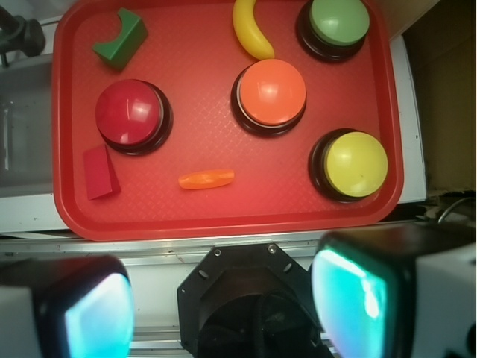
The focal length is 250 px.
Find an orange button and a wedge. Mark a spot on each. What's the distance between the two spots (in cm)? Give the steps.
Orange button: pixel (270, 93), depth ≈ 25.3 cm
Wedge: pixel (102, 174), depth ≈ 26.8 cm
Difference in the image plane ≈ 20.1 cm
Depth difference = 26.8 - 25.3 = 1.5 cm
Total distance = sqrt(difference in the image plane^2 + depth difference^2) = sqrt(20.1^2 + 1.5^2) = 20.2 cm
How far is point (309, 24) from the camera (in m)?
0.263
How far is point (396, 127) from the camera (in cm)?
27.7
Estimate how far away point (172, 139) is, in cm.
28.5
